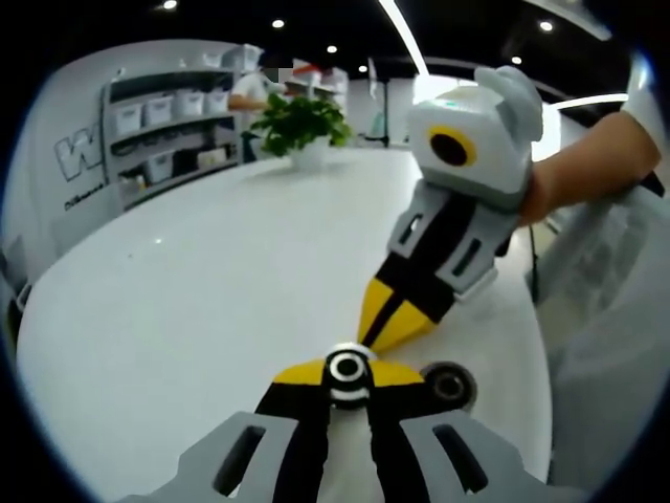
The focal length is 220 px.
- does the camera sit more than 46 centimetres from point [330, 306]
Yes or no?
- No.
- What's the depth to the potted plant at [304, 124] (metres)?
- ~0.625 metres.
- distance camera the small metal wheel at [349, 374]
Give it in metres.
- ~0.115 metres.
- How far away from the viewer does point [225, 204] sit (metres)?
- ~0.462 metres.
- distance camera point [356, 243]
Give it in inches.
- ~11.4 inches.
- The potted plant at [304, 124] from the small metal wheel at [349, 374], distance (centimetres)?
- ~72.8 centimetres.
